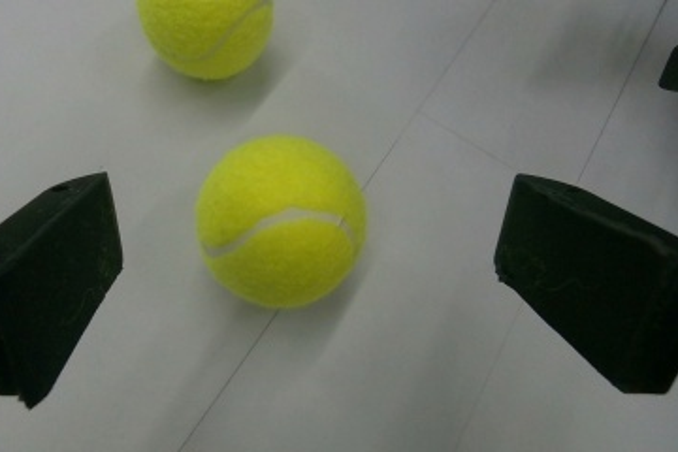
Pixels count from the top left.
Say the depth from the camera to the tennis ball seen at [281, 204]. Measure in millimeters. I'd estimate 132 millimeters.
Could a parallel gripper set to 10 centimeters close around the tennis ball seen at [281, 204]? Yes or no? yes
